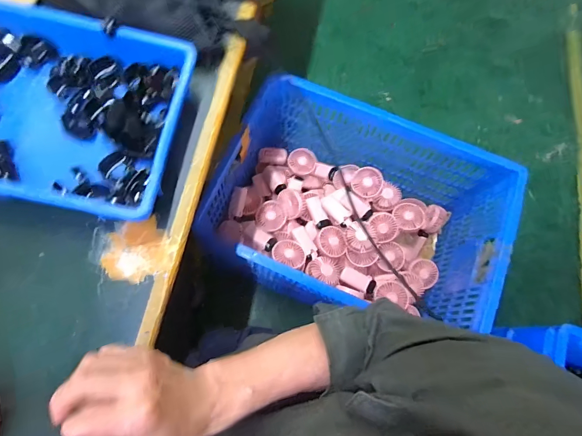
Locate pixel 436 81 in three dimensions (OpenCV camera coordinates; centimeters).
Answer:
(57.2, -54.3, 144.5)

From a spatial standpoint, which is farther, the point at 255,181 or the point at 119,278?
the point at 255,181

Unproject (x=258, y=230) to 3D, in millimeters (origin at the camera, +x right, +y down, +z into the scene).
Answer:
(-92, 33, 936)

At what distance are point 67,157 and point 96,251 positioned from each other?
0.430 ft

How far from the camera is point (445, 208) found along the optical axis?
113.7 centimetres

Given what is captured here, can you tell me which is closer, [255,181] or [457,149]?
[457,149]

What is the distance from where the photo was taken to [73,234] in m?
0.41

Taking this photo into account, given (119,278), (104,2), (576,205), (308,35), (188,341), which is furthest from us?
(308,35)

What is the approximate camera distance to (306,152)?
3.639ft

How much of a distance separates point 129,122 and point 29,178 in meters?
0.14

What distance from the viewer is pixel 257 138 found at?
3.524 ft

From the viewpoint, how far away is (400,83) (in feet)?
4.92

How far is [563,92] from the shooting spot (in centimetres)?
150.5

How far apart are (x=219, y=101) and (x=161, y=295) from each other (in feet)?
0.94

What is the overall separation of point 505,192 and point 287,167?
57.4 centimetres

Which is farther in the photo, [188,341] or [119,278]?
[188,341]

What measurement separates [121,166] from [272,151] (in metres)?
0.68

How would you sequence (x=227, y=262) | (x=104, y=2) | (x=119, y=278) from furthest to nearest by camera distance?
1. (x=227, y=262)
2. (x=104, y=2)
3. (x=119, y=278)

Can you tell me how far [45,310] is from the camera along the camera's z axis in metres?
0.40

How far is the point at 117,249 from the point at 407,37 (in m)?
1.50

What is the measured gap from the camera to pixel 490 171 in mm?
903

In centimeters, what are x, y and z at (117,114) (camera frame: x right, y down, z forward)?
(-22.7, -13.4, 42.9)

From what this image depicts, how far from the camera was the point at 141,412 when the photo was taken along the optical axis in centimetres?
24.4
